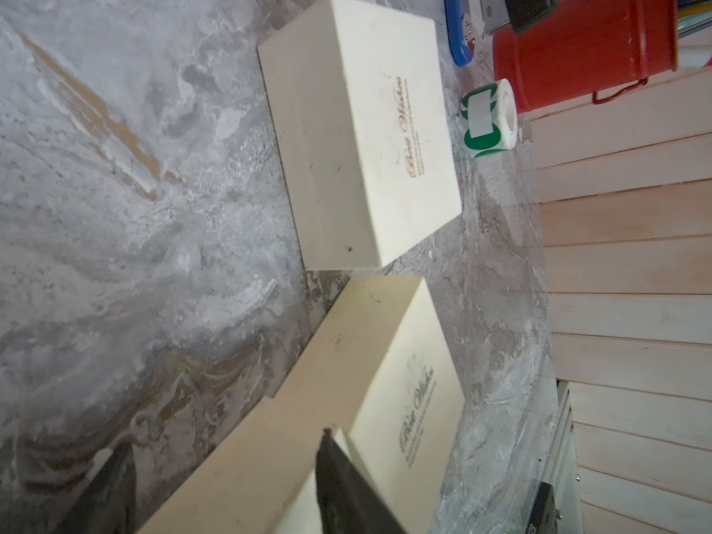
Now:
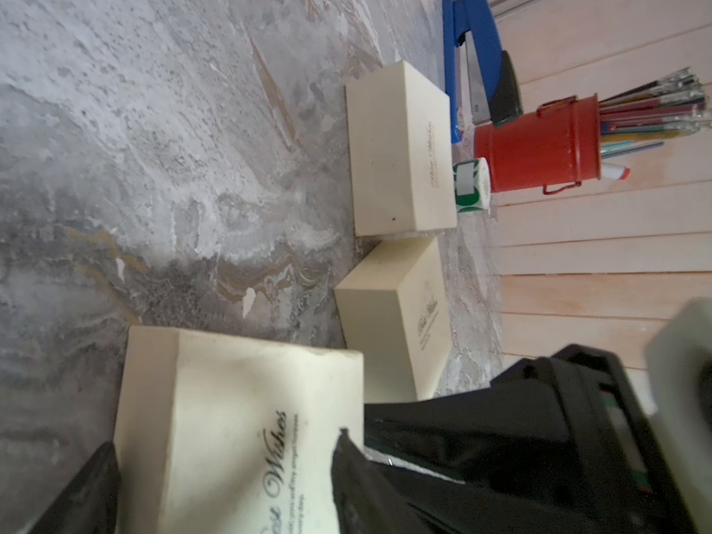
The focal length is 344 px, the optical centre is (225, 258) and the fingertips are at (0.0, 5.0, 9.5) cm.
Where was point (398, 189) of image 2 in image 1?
[349, 205]
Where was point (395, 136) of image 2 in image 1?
[335, 125]
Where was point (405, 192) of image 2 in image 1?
[360, 210]
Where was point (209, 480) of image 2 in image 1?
out of view
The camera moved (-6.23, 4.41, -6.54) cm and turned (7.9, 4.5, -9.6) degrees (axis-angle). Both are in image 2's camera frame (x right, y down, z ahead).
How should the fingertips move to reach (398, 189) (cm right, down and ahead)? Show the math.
In image 1: (349, 205)
Lens distortion: small
Corrected for the turn = (349, 205) rotated by (-7.9, -4.5, 9.6) degrees = (321, 272)
Disparity in y = 272 - 189 = 83 px
Pixels from centre = 272 - 258 = 14 px
Depth = (focal length * move down - pixels from centre * move ahead) / disparity = (344 * 4.41 - 14 * (-6.54)) / 83 = (1517.04 - (-91.56)) / 83 = 1608.6 / 83 = 19.4 cm
Right of the camera ~ 9.7 cm
Down from the camera ~ -3.7 cm
Offset = (right, down, depth) - fingertips = (9.7, -3.7, 19.4) - (0.0, 5.0, 9.5) = (9.7, -8.7, 9.9) cm
Is that point where the fingertips would close? no
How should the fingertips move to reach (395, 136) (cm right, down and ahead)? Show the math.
In image 1: (335, 125)
Lens distortion: small
Corrected for the turn = (335, 125) rotated by (-7.9, -4.5, 9.6) degrees = (318, 196)
Disparity in x = 318 - 395 = -77 px
Pixels from centre = 318 - 225 = 93 px
Depth = (focal length * move right - pixels from centre * move ahead) / disparity = (344 * (-6.23) - 93 * (-6.54)) / (-77) = (-2143.12 - (-608.22)) / (-77) = -1534.9 / (-77) = 19.9 cm
Right of the camera ~ 9.8 cm
Down from the camera ~ -6.6 cm
Offset = (right, down, depth) - fingertips = (9.8, -6.6, 19.9) - (0.0, 5.0, 9.5) = (9.8, -11.6, 10.4) cm
Is that point where the fingertips would close? no
